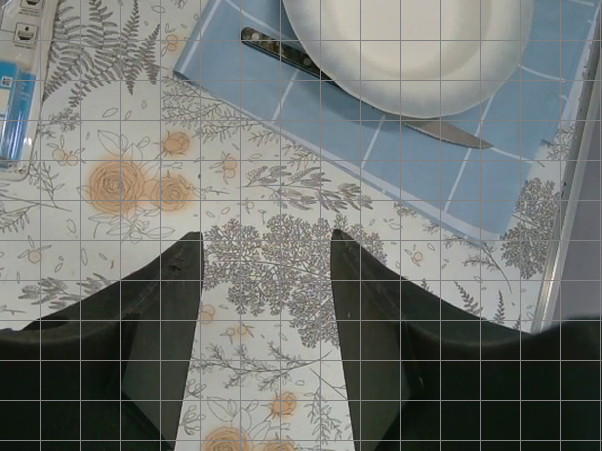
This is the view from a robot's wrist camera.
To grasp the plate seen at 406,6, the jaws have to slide right.
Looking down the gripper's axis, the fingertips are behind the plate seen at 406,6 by 28 cm.
